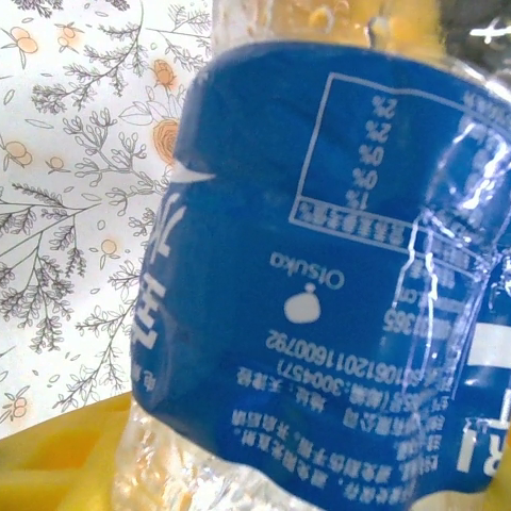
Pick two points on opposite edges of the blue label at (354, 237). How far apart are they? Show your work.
True span ~ 5.8 cm
Edge pixels: (288, 491), (401, 59)
Apparent span = sqrt((401 - 288)**2 + (491 - 59)**2) = 447 px
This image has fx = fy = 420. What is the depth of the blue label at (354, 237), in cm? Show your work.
Distance = focal length * true span / apparent span = 420 * 5.8 / 447 = 5.4 cm
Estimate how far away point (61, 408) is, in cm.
21.0
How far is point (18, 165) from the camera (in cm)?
21.8
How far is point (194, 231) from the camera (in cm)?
6.0
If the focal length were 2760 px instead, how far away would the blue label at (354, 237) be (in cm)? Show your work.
Distance = focal length * true span / apparent span = 2760 * 5.8 / 447 = 35.8 cm
